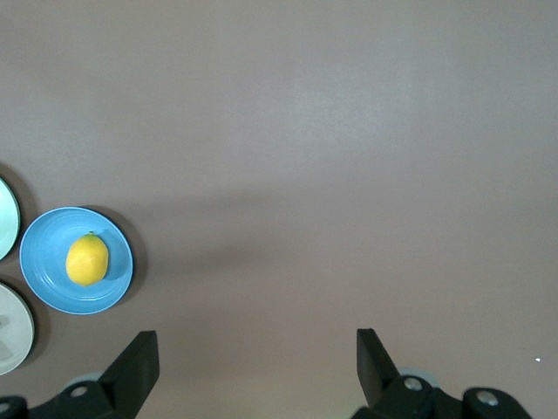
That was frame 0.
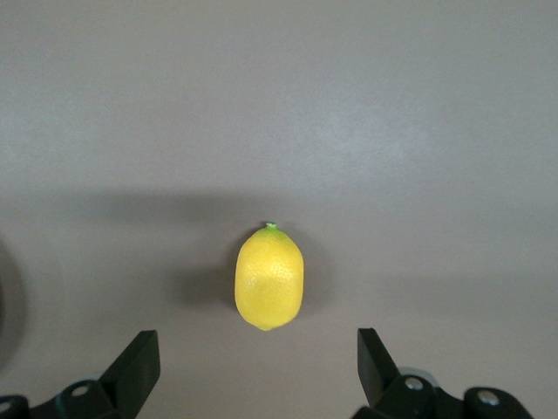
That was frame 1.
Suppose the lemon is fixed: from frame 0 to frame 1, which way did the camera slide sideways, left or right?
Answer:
left
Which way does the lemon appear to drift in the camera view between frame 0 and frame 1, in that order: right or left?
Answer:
right
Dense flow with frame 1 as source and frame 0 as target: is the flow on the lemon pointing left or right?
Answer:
left
